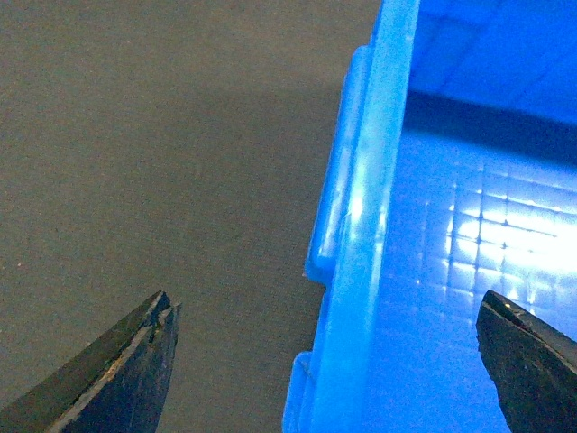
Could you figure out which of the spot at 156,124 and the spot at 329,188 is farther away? the spot at 156,124
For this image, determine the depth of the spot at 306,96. about 33.6 centimeters
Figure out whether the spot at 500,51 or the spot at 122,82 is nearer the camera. the spot at 500,51
